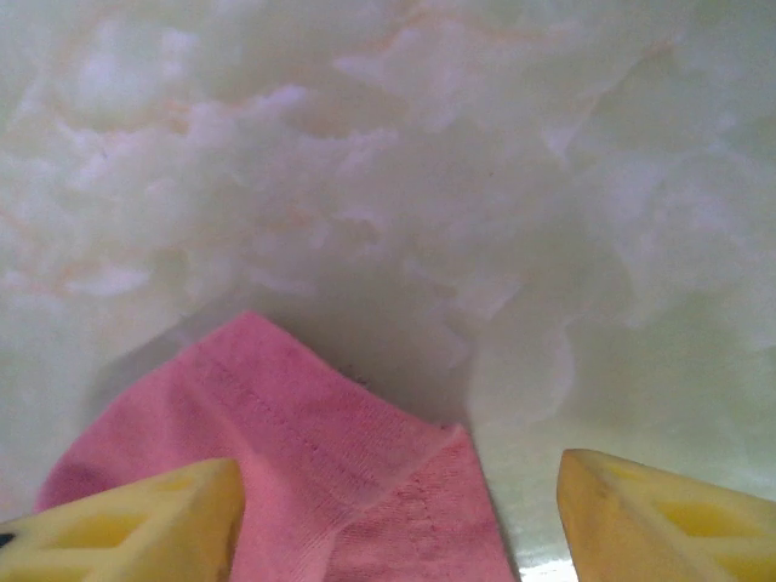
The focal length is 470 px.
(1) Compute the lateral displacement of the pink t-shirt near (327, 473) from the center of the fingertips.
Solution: 1.6 centimeters left
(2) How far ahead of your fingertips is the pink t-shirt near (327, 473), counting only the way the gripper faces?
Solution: 1.0 centimeters
